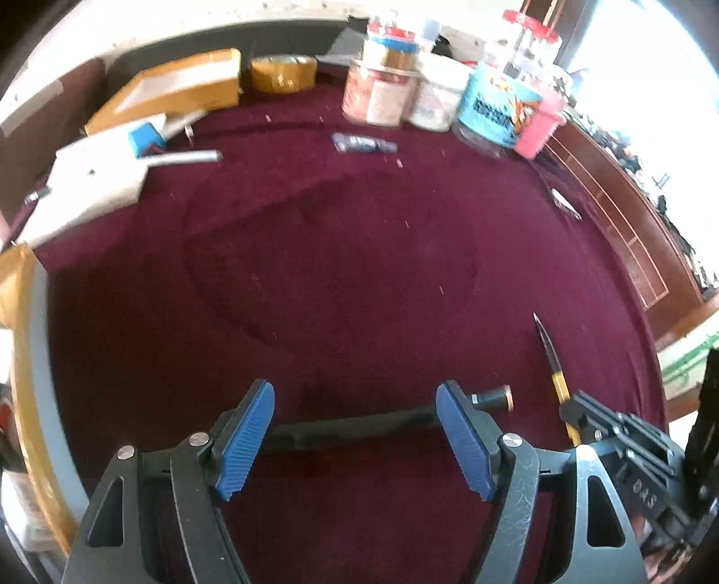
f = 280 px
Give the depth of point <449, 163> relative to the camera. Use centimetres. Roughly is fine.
Seen from the camera, point <449, 163> lies at a depth of 27 centimetres.

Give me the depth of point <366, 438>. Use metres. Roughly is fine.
Point <366, 438> is at a depth of 0.12 metres.

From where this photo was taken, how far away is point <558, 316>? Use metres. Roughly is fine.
The depth of point <558, 316> is 0.19 metres.

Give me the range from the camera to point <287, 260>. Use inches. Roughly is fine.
The range from the camera to point <287, 260> is 7 inches.

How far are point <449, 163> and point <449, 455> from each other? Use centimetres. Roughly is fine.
Measured in 3D, the distance from point <449, 163> to point <449, 455> is 29 centimetres.

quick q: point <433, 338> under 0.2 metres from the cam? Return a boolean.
true

